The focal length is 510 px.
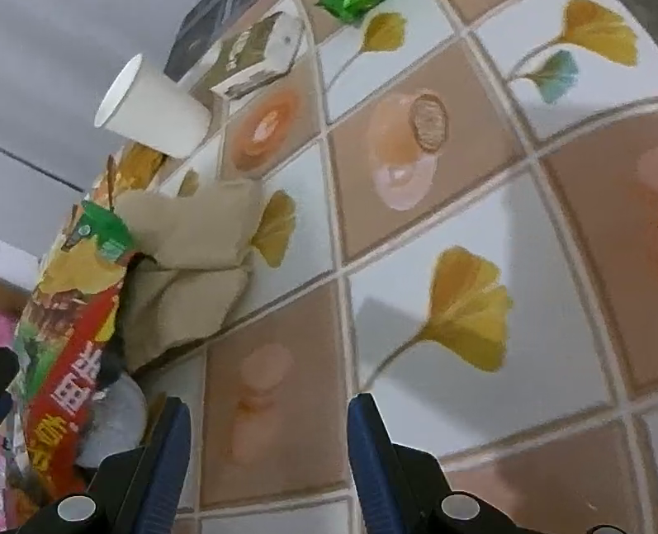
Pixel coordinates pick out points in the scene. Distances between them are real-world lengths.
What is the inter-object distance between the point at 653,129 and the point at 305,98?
0.223 meters

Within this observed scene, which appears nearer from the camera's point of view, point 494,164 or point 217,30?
point 494,164

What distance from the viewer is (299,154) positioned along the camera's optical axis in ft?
0.968

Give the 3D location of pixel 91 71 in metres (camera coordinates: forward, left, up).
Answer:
(1.193, 0.624, 0.538)

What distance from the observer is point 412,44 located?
0.264 metres

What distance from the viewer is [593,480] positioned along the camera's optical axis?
0.388 ft

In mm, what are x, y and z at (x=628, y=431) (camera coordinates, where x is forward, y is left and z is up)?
(118, -84, -43)

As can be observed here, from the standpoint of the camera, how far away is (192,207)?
0.330 metres

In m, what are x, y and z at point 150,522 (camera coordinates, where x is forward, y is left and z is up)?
(0.078, 0.031, -0.045)

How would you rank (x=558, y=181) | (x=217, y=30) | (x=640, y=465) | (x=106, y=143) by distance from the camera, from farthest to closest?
(x=106, y=143)
(x=217, y=30)
(x=558, y=181)
(x=640, y=465)

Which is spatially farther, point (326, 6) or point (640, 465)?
point (326, 6)

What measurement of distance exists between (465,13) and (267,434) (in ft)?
0.769

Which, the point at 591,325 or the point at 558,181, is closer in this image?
the point at 591,325

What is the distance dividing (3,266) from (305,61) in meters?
1.388

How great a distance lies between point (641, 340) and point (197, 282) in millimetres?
230

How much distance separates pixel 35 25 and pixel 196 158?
1037 millimetres

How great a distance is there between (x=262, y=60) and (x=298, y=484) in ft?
0.924

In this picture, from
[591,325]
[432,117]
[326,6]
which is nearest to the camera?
[591,325]

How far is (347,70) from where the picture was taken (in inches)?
11.66

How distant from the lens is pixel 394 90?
0.257 metres

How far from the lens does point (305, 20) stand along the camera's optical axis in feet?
1.214

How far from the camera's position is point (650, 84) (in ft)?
0.510

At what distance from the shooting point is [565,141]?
0.172m
